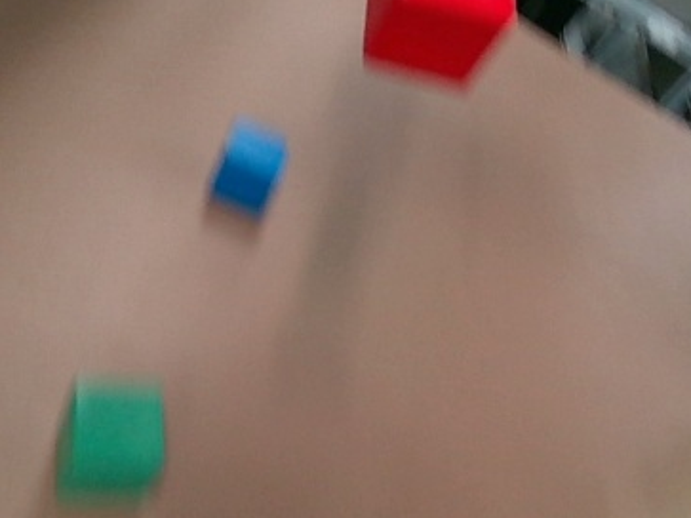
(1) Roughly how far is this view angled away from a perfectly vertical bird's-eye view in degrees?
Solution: 50°
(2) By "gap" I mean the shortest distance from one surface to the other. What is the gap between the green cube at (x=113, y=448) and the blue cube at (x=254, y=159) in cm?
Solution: 22.4 centimetres
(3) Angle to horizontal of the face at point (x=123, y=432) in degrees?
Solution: 2°
